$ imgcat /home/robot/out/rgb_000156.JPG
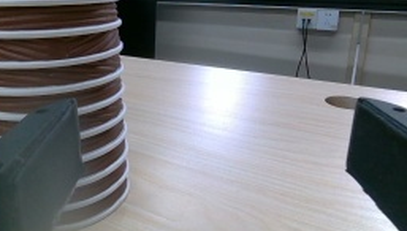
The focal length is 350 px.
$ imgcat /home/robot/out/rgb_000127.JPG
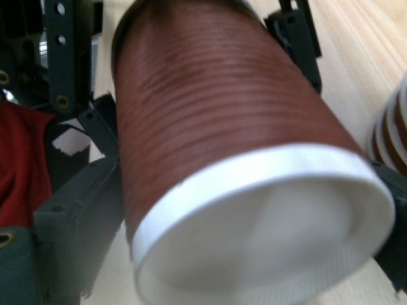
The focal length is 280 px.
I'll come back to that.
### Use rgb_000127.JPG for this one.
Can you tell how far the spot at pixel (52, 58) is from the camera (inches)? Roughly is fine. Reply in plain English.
Around 4 in.

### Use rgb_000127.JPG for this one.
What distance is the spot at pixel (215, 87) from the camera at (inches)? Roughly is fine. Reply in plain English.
Close to 3 in.

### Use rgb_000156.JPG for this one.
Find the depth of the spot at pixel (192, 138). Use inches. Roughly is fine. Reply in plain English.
13 in, roughly.

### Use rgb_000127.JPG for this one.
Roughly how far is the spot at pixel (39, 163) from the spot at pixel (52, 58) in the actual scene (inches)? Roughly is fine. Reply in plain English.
Estimated: 8 in.

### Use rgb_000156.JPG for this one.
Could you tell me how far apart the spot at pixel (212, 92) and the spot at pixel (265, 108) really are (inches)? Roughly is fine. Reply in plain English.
They're about 3 in apart.

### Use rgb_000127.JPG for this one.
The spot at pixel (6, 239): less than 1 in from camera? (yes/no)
no

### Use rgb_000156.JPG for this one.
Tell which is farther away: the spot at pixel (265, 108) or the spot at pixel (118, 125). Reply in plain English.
My answer is the spot at pixel (265, 108).

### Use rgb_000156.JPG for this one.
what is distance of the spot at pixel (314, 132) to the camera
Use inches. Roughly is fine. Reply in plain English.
Estimated at 13 in.

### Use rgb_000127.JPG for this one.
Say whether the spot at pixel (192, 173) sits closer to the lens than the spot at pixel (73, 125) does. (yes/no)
yes

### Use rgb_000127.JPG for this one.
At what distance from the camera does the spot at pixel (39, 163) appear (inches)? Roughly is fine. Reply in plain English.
The camera is 11 in from the spot at pixel (39, 163).

